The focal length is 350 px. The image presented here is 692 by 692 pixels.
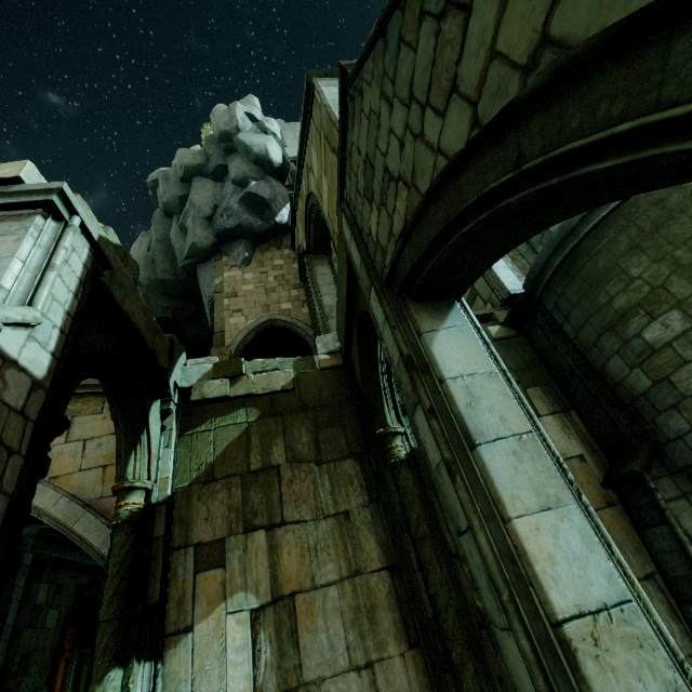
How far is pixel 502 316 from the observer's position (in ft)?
27.2

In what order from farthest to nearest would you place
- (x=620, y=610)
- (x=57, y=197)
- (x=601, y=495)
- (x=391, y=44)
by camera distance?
(x=601, y=495) > (x=57, y=197) > (x=391, y=44) > (x=620, y=610)

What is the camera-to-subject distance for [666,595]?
494 cm

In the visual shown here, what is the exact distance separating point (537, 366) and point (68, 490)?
31.3 feet

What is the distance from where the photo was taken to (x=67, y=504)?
6.15m

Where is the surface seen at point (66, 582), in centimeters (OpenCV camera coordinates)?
(-1306, 1104, 1617)

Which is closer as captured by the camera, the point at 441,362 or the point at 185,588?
the point at 441,362

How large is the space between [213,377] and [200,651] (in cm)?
405

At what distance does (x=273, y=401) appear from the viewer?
6.66 metres

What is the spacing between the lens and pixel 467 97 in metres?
1.75

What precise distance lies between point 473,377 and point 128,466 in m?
5.12

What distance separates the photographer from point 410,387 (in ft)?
10.3

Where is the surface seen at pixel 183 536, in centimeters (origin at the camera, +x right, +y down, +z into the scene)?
(-245, 288, 521)

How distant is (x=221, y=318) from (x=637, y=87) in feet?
50.5

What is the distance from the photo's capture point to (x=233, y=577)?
4.92m

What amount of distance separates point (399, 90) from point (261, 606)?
19.8 feet

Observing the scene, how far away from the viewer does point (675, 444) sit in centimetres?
533

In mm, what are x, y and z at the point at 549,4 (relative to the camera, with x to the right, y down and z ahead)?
(708, -1184, 1201)

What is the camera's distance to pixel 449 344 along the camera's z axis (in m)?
3.02

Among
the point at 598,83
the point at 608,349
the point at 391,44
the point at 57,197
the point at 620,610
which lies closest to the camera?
the point at 598,83

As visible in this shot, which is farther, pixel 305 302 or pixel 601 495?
pixel 305 302

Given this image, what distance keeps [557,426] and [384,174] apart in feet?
19.2

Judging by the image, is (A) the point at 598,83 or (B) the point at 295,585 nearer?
(A) the point at 598,83
